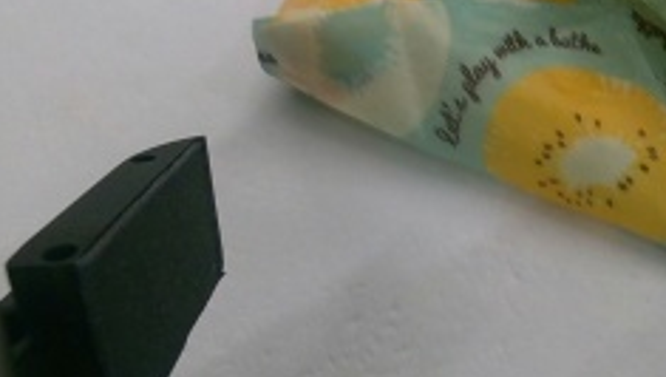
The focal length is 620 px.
### Could you figure out which of pixel (x=593, y=148) and pixel (x=52, y=83) is farther away? Use a full sentence.
Ranking pixel (x=593, y=148) and pixel (x=52, y=83) by depth, the farther comes out as pixel (x=52, y=83).

### Could you figure out which of pixel (x=647, y=228) and pixel (x=55, y=29) is farther away? Use a full sentence.
Ranking pixel (x=647, y=228) and pixel (x=55, y=29) by depth, the farther comes out as pixel (x=55, y=29).

### Could you figure out which of pixel (x=72, y=80) and pixel (x=426, y=245) is farther away? Use a full sentence.
Ranking pixel (x=72, y=80) and pixel (x=426, y=245) by depth, the farther comes out as pixel (x=72, y=80).

### What's the depth to pixel (x=619, y=245) (millimetres)? Use a full sentence.
The range from the camera to pixel (x=619, y=245) is 139 mm.

### Not the pixel distance, the real one: how far is pixel (x=72, y=80) from pixel (x=593, y=148) (millimetres)? Use a full sentence.
The estimated distance from pixel (x=593, y=148) to pixel (x=72, y=80) is 135 mm.

